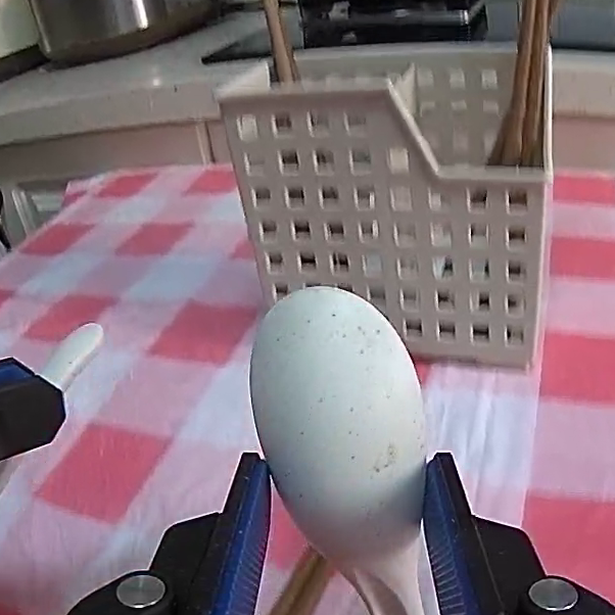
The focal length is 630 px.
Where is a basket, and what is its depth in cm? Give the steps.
Pixel: (371, 187)
Edges: (243, 207), (547, 207)
Size in the image = 547 − 243 = 304 px
Actual size ≈ 14.2 cm
Depth = focal length × actual size / size in the image = 630 × 14.2 / 304 = 29.4 cm
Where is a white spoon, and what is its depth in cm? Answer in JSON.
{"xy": [337, 404], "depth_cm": 11.1}
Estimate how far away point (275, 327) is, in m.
0.117
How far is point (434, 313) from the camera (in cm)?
30.6
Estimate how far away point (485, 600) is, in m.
0.079
